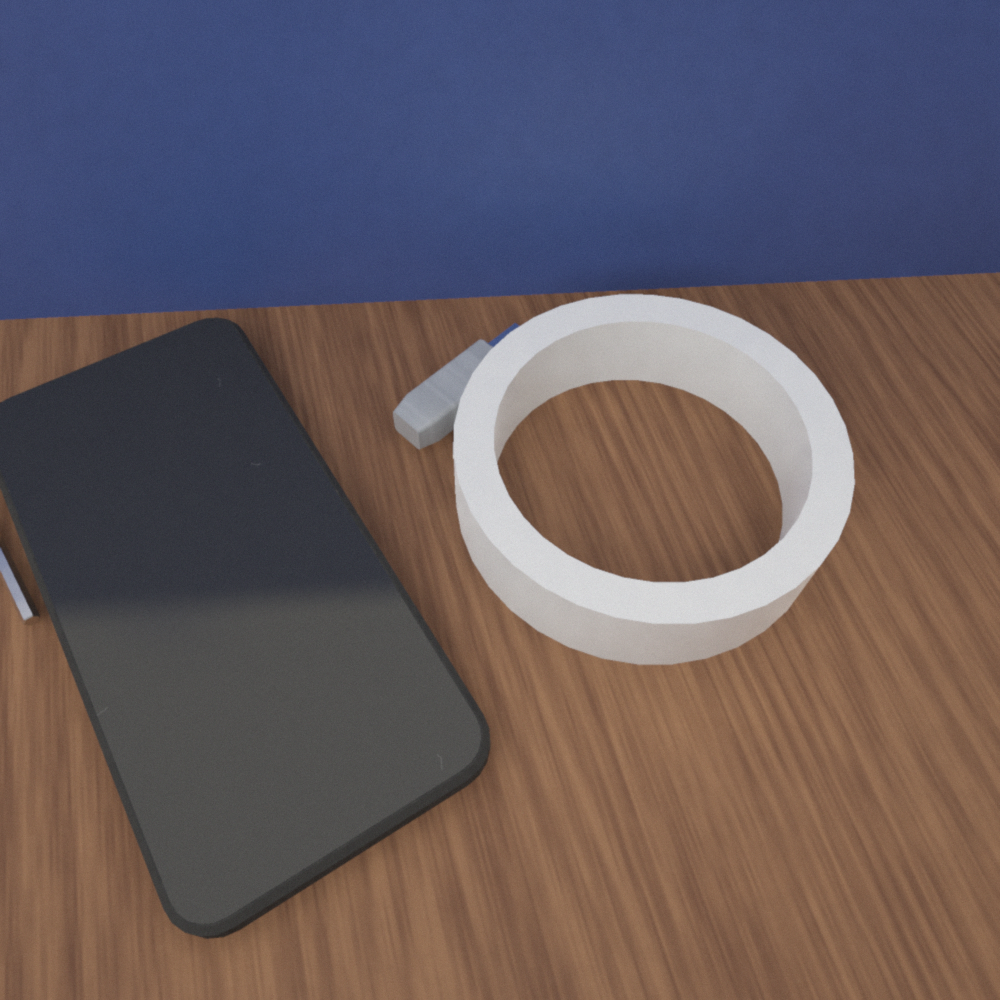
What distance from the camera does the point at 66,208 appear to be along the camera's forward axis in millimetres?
224

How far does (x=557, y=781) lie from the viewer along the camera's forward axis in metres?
0.188

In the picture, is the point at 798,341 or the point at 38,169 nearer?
the point at 38,169

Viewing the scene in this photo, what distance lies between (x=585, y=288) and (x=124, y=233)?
0.131 m

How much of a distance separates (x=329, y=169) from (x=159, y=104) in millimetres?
41

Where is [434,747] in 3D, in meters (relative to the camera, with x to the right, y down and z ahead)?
(-0.014, 0.053, 0.183)

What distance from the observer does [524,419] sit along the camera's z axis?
0.239 meters

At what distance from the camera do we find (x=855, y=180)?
0.236 meters

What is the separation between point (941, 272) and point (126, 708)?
26.1 cm

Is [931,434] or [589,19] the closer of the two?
[589,19]

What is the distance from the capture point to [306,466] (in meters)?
0.220

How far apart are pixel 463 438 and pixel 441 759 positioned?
74mm

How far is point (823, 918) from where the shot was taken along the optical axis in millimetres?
175

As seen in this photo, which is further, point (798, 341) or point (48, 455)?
point (798, 341)

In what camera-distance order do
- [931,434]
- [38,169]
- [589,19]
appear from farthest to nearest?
[931,434]
[38,169]
[589,19]

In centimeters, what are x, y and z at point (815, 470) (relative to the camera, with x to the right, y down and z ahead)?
(7.4, -0.7, 20.2)

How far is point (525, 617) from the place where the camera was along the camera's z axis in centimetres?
20.6

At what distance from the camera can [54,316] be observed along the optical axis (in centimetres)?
25.6

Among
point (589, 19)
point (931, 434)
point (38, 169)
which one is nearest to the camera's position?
point (589, 19)

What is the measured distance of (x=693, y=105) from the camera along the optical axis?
21.2 centimetres

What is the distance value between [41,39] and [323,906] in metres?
0.193

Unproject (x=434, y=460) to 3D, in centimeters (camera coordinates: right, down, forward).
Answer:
(-1.8, -1.1, 23.1)

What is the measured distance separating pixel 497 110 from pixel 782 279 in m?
0.108
